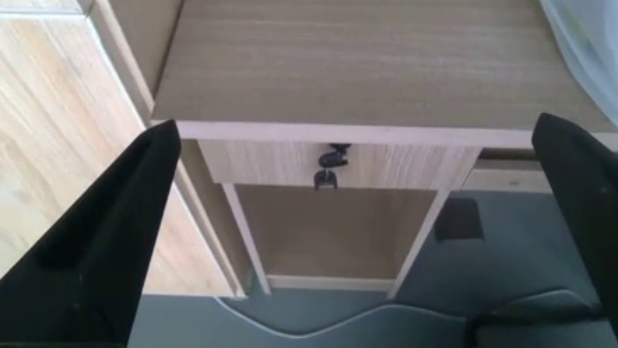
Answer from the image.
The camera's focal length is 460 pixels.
I want to know how far the spot at pixel [383, 287] is from the camera.
1) 251.0 cm
2) 159.1 cm
3) 100.9 cm
4) 395.9 cm
Answer: 3
I want the depth gap: how far behind the spot at pixel [174, 53] is the spot at pixel [0, 190]?
1) 3.7 cm
2) 5.5 cm
3) 8.3 cm
4) 12.5 cm
Answer: 4
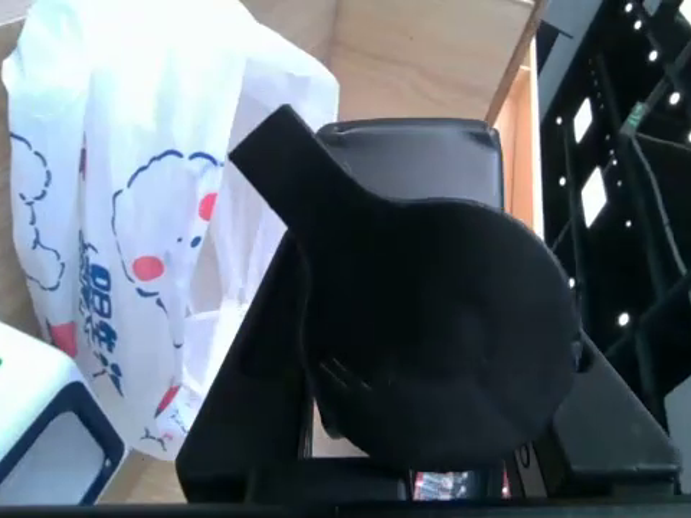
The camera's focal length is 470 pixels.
I want to know how far the spot at pixel [242, 241] is from the camera.
1) 15.3 cm
2) 24.3 cm
3) 38.6 cm
4) 9.6 cm
Answer: 3
